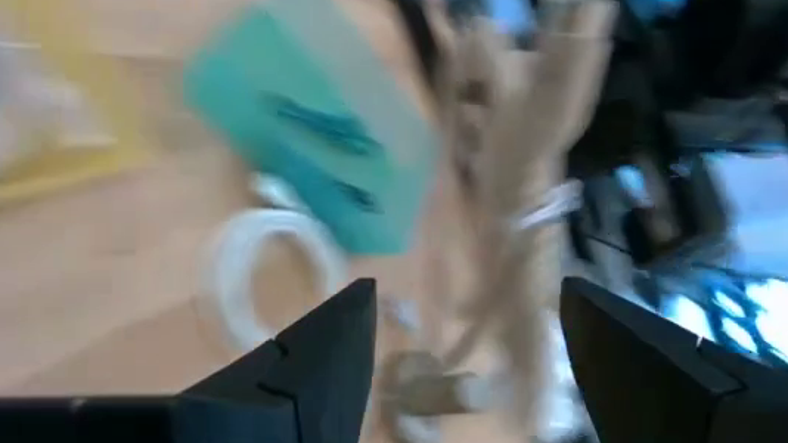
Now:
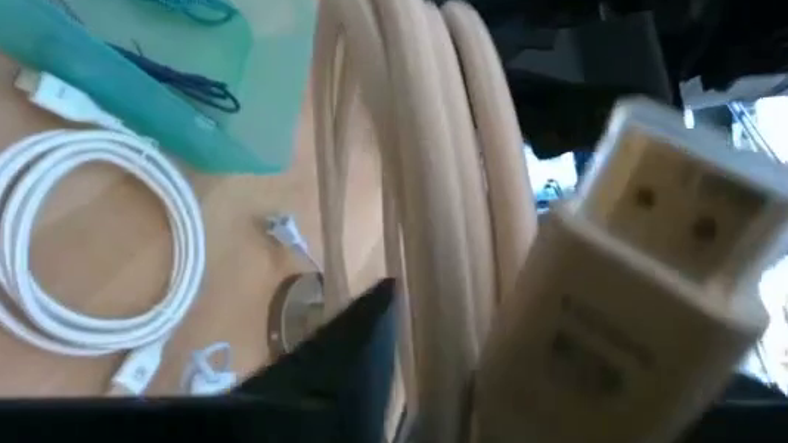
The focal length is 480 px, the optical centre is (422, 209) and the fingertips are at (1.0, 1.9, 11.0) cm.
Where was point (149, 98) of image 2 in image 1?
[324, 196]
